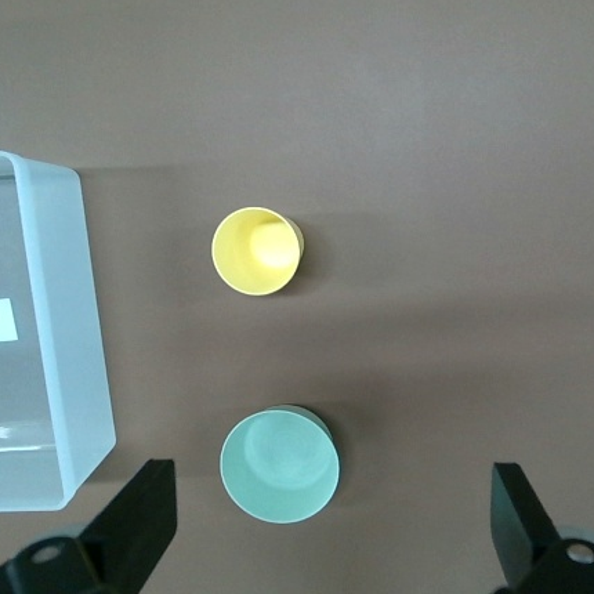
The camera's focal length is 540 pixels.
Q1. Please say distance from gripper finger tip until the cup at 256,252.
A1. About 39.3 cm.

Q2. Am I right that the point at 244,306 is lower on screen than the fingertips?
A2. No.

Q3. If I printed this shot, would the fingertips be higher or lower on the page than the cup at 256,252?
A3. Lower.

